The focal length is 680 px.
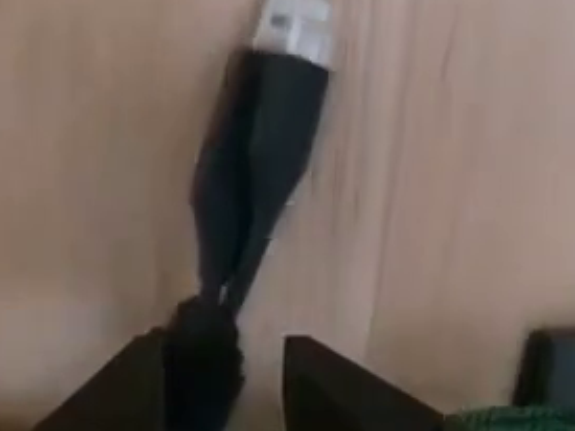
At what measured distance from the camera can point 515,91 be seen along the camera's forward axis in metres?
0.16

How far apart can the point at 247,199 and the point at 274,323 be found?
0.04m

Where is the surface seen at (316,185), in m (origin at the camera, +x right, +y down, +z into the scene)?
(0.005, -0.006, 0.145)

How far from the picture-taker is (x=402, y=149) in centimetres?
15.1

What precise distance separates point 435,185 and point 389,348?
1.54 inches

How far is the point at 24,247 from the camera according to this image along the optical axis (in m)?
0.12

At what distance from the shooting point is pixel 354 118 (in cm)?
14.4

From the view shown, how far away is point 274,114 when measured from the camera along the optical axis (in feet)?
0.40

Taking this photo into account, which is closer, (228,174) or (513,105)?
(228,174)

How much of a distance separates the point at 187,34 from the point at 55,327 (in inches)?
2.47

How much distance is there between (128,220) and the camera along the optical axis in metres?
0.13

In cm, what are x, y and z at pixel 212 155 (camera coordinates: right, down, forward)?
(-1.4, -1.1, 12.5)

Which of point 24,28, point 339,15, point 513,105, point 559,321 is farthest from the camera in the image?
point 559,321

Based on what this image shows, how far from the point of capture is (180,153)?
0.432 feet

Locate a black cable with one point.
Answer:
(249,143)

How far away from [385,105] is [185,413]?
0.244 feet

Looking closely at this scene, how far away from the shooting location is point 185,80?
128mm

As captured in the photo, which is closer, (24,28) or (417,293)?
(24,28)
